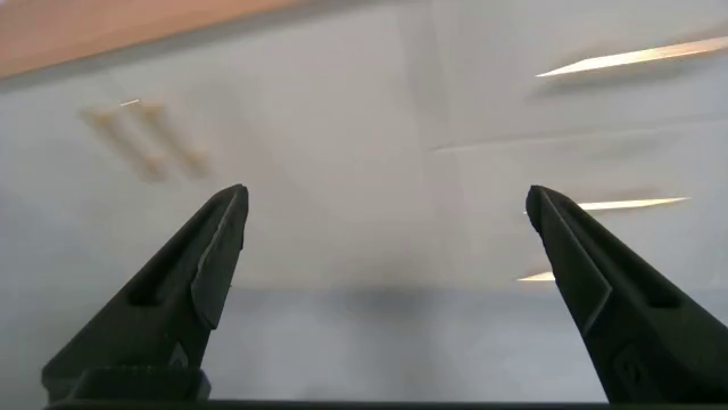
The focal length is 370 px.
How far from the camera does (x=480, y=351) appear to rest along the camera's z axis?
2.700ft

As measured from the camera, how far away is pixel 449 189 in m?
0.573

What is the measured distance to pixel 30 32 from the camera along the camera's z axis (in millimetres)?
492

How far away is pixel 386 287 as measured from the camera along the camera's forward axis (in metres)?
0.978

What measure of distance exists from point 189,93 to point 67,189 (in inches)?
15.87

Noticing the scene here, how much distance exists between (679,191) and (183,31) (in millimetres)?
673

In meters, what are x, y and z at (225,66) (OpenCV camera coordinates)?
(-0.160, -0.157, 0.431)

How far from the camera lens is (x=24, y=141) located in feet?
1.895

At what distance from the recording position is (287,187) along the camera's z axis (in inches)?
23.98

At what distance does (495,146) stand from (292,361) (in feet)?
2.416

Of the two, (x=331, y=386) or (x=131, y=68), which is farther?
(x=331, y=386)

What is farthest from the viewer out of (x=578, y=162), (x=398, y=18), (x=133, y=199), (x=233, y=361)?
(x=233, y=361)

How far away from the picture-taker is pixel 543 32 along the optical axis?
1.201ft

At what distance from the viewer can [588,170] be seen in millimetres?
510

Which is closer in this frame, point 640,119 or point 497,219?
point 640,119

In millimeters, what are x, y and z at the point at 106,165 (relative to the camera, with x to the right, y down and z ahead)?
(-425, -60, 609)

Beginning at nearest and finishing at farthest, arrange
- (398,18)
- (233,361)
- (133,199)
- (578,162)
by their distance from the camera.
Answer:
(398,18) → (578,162) → (133,199) → (233,361)

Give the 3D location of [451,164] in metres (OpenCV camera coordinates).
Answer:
(0.124, -0.054, 0.529)

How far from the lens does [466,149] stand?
1.651ft

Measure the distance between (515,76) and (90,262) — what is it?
3.173 ft

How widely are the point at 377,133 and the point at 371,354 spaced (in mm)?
600

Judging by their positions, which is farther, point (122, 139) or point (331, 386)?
point (331, 386)

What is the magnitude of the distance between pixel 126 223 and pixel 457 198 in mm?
661
